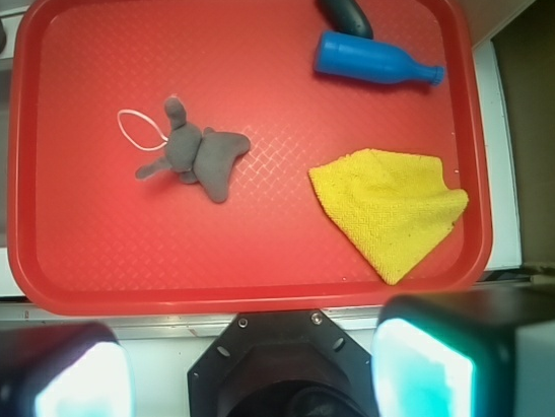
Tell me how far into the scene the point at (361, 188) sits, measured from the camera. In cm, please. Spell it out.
Twenty-eight centimetres.

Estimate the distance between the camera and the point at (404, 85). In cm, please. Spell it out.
Thirty-two centimetres.

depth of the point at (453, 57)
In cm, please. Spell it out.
Thirty-two centimetres.

